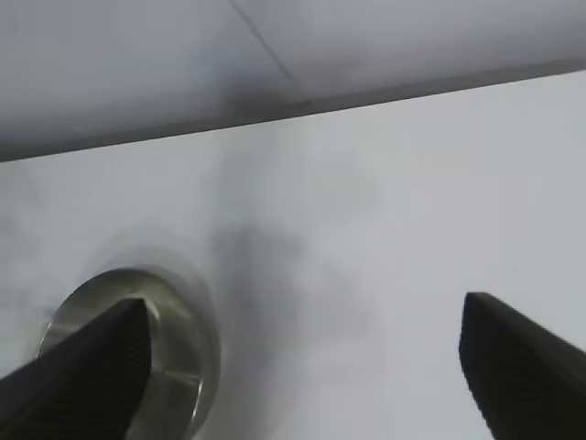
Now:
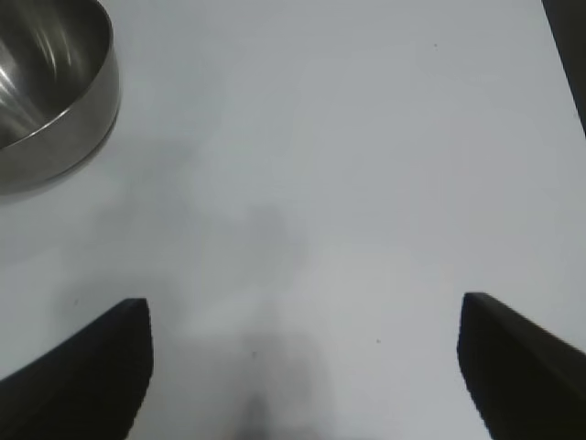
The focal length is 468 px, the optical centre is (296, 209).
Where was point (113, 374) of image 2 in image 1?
on the gripper
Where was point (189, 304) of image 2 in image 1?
out of view
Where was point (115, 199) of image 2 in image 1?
out of view
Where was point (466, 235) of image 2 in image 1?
out of view
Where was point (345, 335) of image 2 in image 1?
out of view
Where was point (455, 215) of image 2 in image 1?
out of view
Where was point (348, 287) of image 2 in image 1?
out of view
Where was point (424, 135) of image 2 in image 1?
out of view
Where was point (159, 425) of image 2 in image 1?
out of view
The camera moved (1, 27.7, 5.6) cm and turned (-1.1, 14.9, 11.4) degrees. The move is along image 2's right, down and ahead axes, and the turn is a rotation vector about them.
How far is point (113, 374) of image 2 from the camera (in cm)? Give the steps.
Same point in image 1: it moves with the camera, so can't triangulate
Depth ≈ 10.0 cm
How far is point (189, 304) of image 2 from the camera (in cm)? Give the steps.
Same point in image 1: out of view, so can't triangulate
Depth ≈ 32.7 cm
